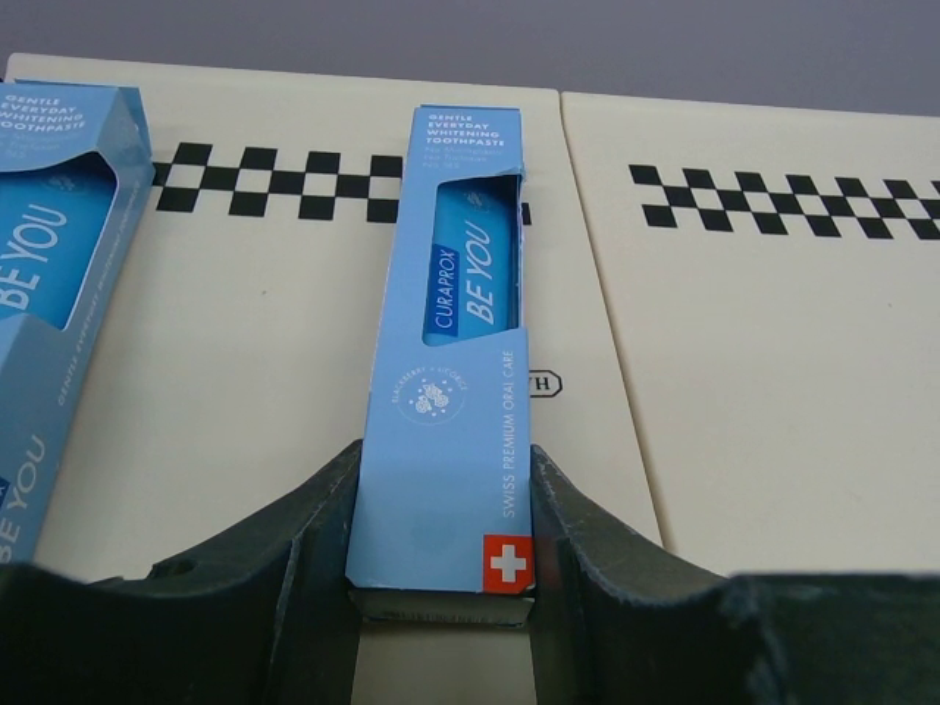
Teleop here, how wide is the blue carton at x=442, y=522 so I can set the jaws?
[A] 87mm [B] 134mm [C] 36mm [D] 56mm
[C] 36mm
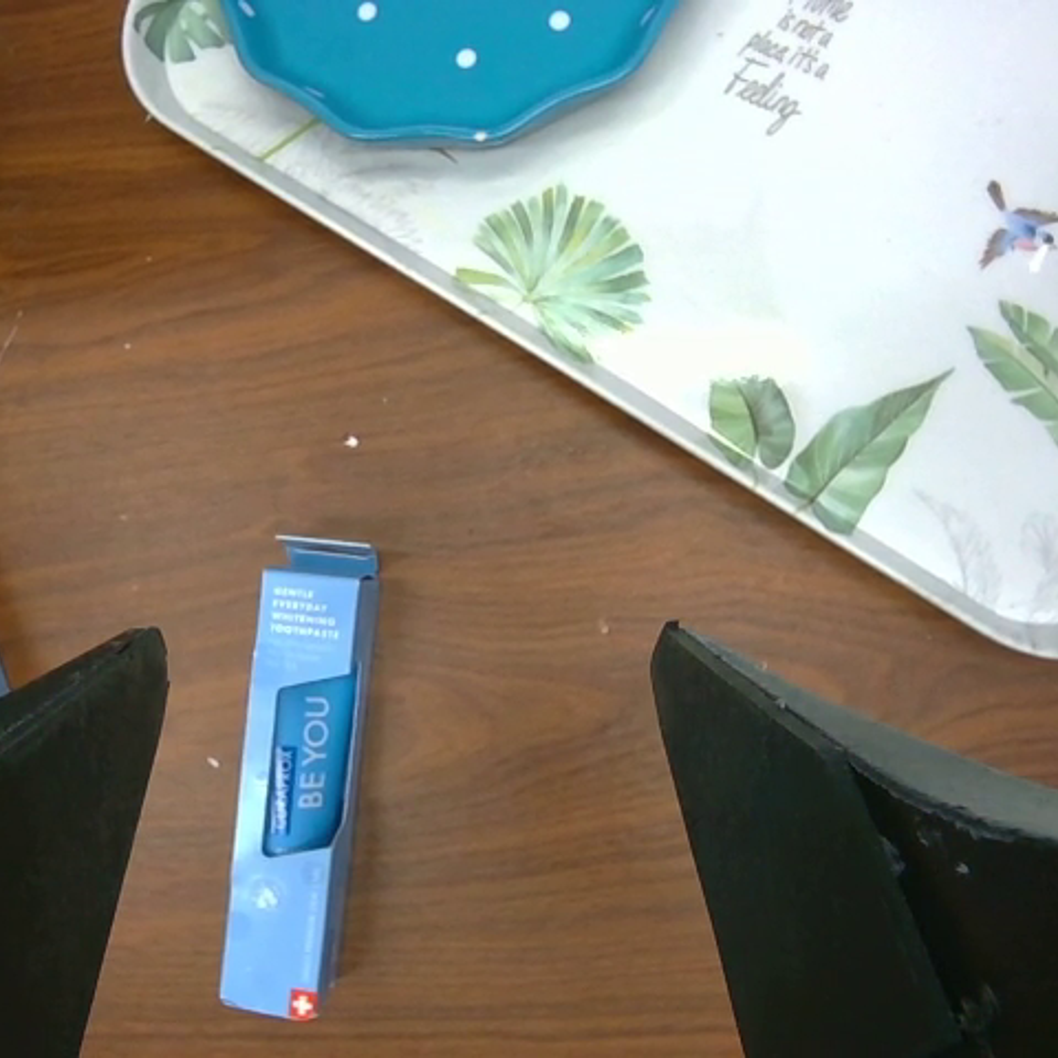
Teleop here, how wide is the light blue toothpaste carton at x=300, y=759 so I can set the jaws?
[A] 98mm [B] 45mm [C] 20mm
[B] 45mm
